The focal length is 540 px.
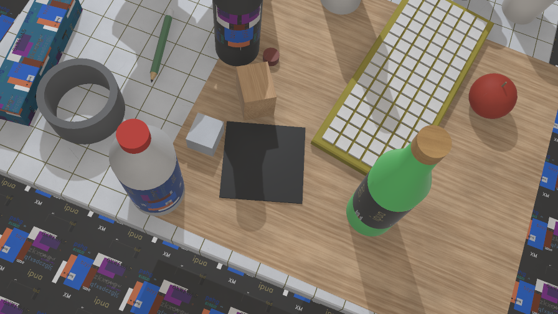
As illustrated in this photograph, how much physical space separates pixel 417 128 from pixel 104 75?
0.398 meters

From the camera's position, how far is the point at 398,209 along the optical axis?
1.771ft

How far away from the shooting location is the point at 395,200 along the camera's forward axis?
52.4cm

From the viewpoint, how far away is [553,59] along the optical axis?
1.840 meters

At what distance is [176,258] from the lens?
1.505 meters

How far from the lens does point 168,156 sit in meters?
0.537

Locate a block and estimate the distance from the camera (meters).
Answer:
(205, 134), 0.658 meters

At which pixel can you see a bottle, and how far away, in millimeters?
(147, 167), 521 millimeters

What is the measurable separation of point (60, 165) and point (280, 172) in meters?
0.269

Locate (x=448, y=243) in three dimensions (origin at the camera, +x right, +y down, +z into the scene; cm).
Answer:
(20.7, 10.6, 66.1)

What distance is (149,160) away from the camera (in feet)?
1.698

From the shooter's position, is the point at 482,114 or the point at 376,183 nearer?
the point at 376,183

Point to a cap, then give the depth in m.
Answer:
[271, 56], 0.722 m

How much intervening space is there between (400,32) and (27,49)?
1.597 feet

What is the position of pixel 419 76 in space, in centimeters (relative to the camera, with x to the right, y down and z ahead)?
(18.9, -10.9, 72.6)

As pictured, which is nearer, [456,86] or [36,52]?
[36,52]

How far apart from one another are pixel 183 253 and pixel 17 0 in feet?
3.309

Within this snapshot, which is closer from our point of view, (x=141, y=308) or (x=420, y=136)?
(x=420, y=136)

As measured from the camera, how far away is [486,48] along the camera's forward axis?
2.516 feet

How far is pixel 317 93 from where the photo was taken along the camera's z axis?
72.1cm
